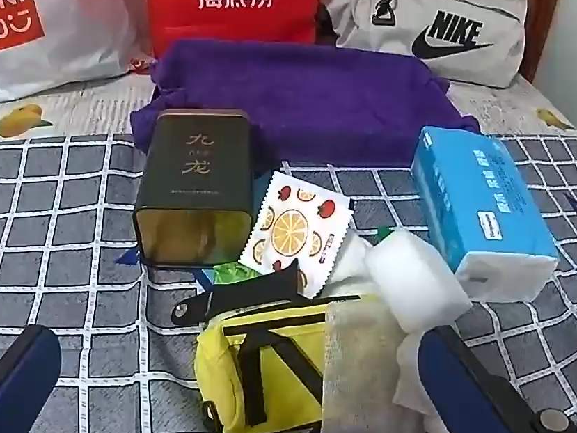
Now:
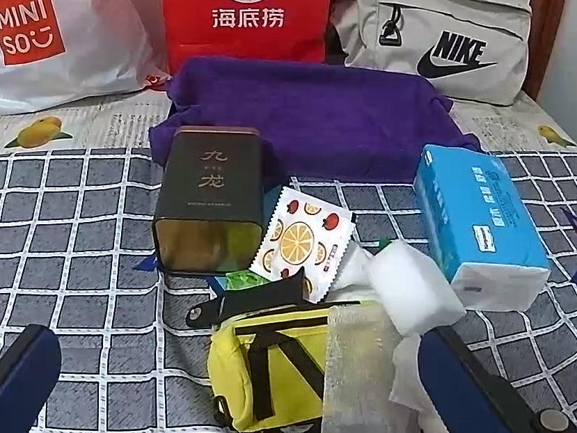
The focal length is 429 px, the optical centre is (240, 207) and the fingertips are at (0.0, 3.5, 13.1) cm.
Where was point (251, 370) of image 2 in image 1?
[242, 373]
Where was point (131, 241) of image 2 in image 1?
[113, 232]
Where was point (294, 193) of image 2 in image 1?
[286, 178]
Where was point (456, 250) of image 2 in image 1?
[460, 238]
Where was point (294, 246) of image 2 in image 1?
[286, 235]
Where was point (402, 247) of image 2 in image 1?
[404, 236]
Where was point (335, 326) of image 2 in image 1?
[333, 323]
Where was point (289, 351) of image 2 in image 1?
[284, 351]
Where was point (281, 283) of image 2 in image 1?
[273, 276]
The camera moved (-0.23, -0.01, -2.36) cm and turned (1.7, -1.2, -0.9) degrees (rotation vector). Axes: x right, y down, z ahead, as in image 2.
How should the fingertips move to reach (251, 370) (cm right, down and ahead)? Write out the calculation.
In image 1: (242, 373)
Lens distortion: small
Without the rotation = (242, 373) rotated by (-1.7, 1.2, 0.9) degrees = (248, 388)
Disparity in y = 388 - 370 = 18 px
Pixels from centre = 388 - 207 = 181 px
Depth = (focal length · move down - pixels from centre · move ahead) / disparity = (429 · (-0.01) - 181 · (-2.36)) / 18 = (-4.29 - (-427.16)) / 18 = 422.87 / 18 = 23.5 cm
Right of the camera ≈ 0.6 cm
Down from the camera ≈ 9.4 cm
Offset = (right, down, depth) - fingertips = (0.6, 9.4, 23.5) - (0.0, 3.5, 13.1) = (0.6, 5.9, 10.4) cm
Would closing now pinch that exact spot? no
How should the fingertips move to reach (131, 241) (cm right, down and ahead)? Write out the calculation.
In image 1: (113, 232)
Lens distortion: small
Without the rotation = (113, 232) rotated by (-1.7, 1.2, 0.9) degrees = (122, 243)
Disparity in x = 122 - 131 = -9 px, too small to triangulate
Estimated depth ≈ 35.6 cm
Right of the camera ≈ -9.3 cm
Down from the camera ≈ 2.9 cm
Offset = (right, down, depth) - fingertips = (-9.3, 2.9, 35.6) - (0.0, 3.5, 13.1) = (-9.3, -0.6, 22.5) cm
Would closing now pinch that exact spot? no
